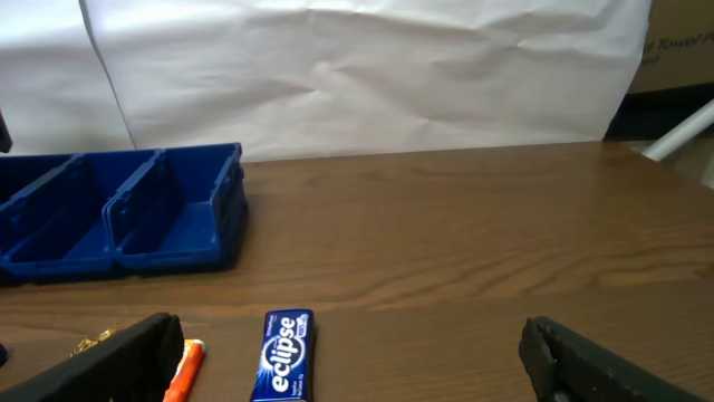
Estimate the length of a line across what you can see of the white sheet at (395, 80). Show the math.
Actual span: about 79.5 cm
Edges: (112, 80), (630, 80)
Span in the image = 630 - 112 = 518 px
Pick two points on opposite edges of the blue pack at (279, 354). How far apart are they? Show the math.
Actual span: about 3.9 cm
Edges: (261, 354), (314, 356)
Span in the image = sqrt((314 - 261)^2 + (356 - 354)^2) = 53 px
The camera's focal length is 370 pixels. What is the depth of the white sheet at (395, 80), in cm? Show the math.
Depth = focal length * actual span / span in the image = 370 * 79.5 / 518 = 56.8 cm
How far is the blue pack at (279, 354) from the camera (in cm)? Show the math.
Depth = focal length * actual span / span in the image = 370 * 3.9 / 53 = 27.2 cm
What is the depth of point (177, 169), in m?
0.467
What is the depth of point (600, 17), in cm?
53.2
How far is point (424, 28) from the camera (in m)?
0.510
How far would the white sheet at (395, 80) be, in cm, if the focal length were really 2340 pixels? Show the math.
Depth = focal length * actual span / span in the image = 2340 * 79.5 / 518 = 359.1 cm
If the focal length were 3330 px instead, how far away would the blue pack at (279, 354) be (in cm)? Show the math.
Depth = focal length * actual span / span in the image = 3330 * 3.9 / 53 = 245.0 cm
